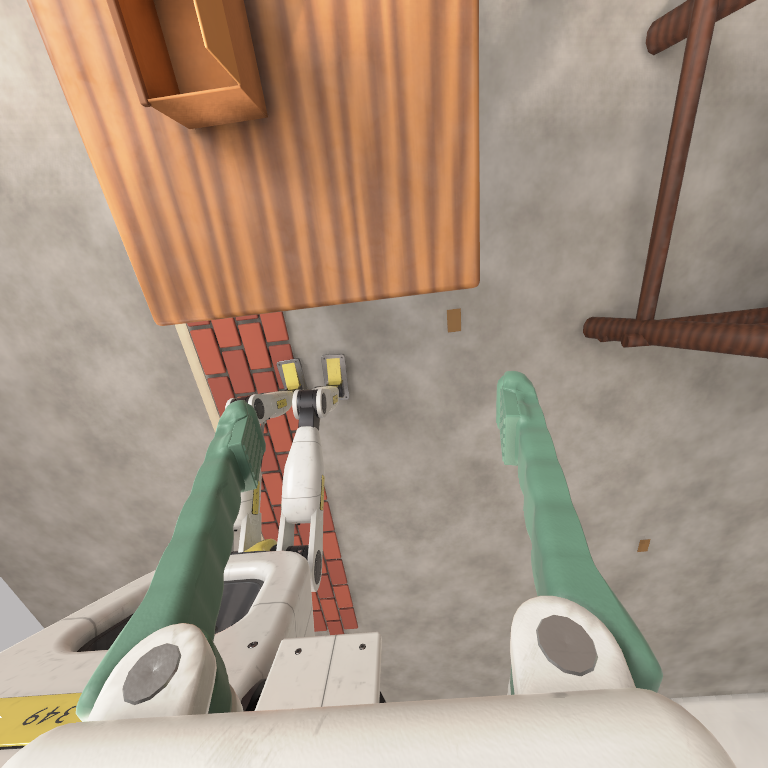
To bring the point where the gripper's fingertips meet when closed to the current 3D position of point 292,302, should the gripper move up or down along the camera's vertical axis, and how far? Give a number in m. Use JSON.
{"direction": "up", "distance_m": 0.161}

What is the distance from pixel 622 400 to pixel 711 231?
752mm

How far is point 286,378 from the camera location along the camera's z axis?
1.487 metres

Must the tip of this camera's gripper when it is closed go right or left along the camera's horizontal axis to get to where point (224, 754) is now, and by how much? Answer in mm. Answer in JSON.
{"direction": "left", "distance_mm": 17}

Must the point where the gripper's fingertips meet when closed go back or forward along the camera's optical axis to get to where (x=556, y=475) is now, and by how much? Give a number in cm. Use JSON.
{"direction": "back", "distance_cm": 7.6}

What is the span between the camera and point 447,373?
1520 millimetres

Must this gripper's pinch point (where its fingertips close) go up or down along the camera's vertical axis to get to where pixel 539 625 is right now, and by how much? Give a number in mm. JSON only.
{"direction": "down", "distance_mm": 29}

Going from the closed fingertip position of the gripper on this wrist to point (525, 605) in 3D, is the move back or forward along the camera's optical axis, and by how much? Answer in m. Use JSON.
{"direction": "back", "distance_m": 0.112}

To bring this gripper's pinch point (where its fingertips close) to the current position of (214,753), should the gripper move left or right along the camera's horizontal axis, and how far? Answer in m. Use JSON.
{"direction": "left", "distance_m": 0.018}

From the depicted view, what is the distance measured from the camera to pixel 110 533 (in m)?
1.917

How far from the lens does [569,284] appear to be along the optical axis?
1363 mm

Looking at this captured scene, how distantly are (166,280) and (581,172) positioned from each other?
4.641ft

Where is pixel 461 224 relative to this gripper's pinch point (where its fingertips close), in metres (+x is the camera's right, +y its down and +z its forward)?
(0.131, -0.276, 0.357)

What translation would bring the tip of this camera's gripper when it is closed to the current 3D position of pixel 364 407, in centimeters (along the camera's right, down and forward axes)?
(-9.1, 9.9, 141.4)

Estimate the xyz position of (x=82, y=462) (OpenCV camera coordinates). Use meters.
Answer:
(-1.589, 0.414, 1.719)

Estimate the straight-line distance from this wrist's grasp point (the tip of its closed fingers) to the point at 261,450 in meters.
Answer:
0.064

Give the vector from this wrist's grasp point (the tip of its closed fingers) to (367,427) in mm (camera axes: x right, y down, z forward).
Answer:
(-79, 203, 1458)

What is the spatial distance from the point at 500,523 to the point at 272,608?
170.4 centimetres

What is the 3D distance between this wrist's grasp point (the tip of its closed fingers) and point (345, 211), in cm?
46.0

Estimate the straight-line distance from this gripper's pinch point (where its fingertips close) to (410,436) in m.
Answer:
1.506
